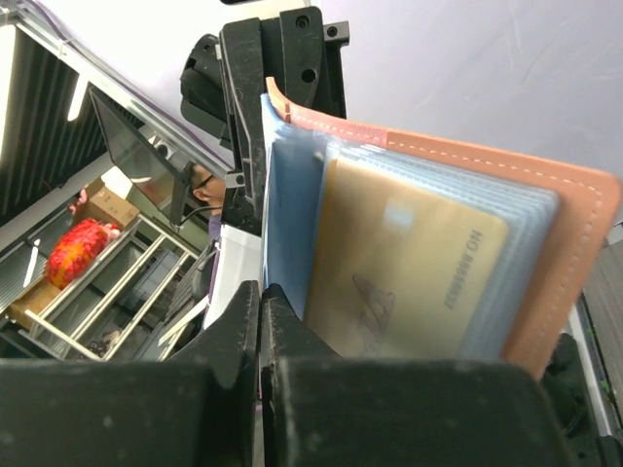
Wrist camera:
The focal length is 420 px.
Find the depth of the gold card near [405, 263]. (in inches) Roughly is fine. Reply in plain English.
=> 5 in, roughly.
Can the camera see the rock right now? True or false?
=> false
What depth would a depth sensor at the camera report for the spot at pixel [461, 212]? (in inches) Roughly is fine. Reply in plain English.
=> Somewhere near 5 in.
